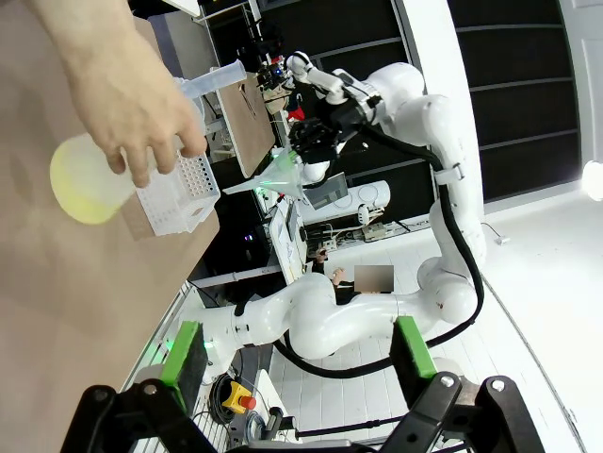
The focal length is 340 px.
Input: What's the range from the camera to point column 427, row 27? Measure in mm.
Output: 3464 mm.
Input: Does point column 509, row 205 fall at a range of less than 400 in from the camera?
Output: Yep.
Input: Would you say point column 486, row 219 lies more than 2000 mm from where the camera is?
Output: Yep.
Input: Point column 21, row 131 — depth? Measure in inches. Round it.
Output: 12 in.
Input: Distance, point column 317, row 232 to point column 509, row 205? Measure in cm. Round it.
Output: 307 cm.
